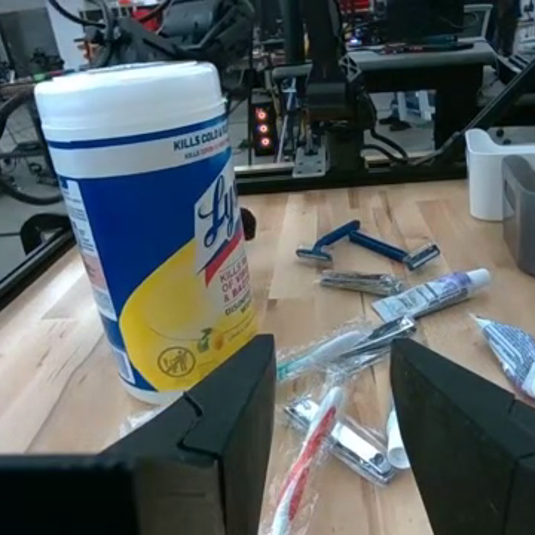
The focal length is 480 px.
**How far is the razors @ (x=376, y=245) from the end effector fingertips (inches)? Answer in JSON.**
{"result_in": 11.9}

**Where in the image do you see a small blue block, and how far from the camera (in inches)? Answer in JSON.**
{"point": null, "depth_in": null}

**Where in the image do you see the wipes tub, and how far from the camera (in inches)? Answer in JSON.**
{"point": [155, 223], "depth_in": 8.2}

